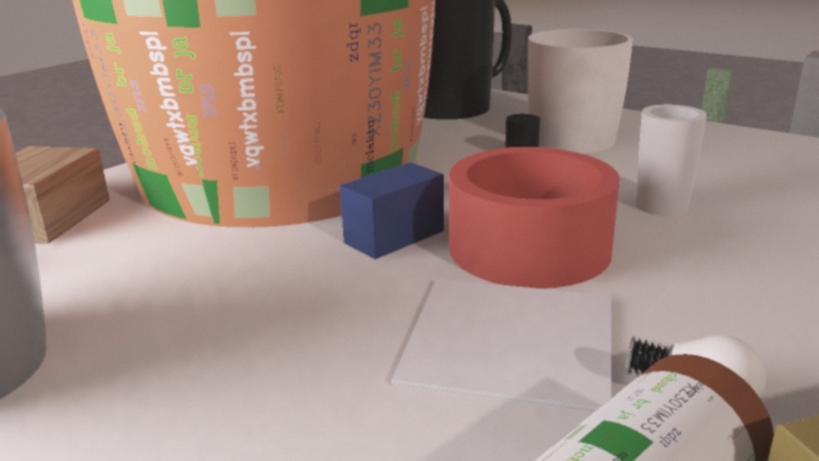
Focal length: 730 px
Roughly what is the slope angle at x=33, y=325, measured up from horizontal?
roughly 83 degrees

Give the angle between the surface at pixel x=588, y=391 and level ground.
roughly 0 degrees

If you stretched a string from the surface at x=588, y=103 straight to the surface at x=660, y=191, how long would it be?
roughly 0.13 m

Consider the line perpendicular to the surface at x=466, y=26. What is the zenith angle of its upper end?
roughly 89 degrees

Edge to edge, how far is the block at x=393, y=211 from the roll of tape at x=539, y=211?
roughly 0.01 m

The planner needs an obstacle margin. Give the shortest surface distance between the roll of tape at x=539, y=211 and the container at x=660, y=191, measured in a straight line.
roughly 0.05 m

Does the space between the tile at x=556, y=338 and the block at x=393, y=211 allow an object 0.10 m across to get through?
no

